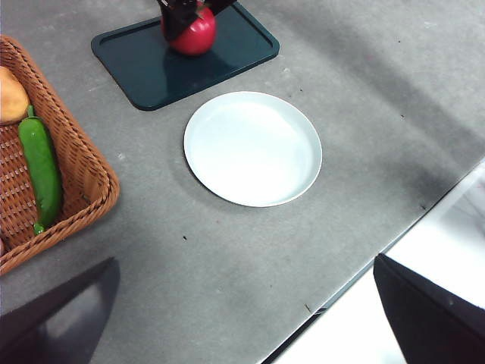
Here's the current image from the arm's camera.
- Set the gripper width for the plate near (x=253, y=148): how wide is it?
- 186 mm
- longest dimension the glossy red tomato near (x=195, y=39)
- 69 mm
